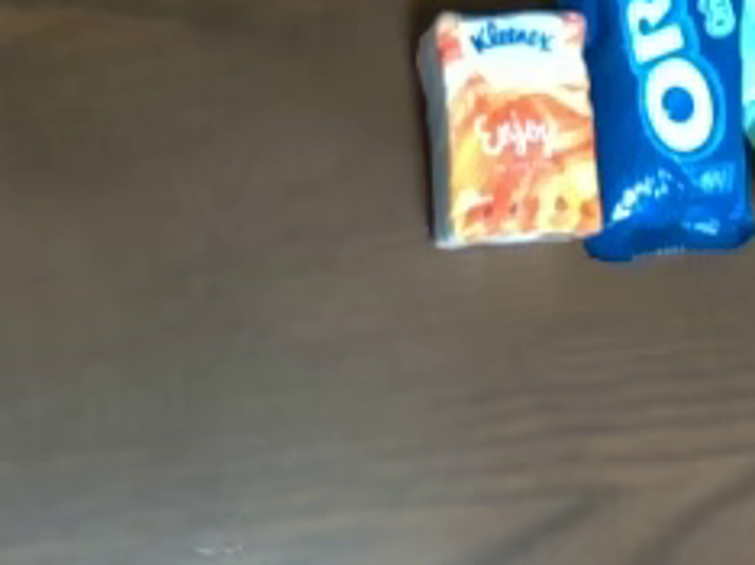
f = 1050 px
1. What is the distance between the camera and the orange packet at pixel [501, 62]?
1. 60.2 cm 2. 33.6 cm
2.
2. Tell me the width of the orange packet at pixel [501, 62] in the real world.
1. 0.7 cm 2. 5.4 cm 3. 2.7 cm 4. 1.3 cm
2.
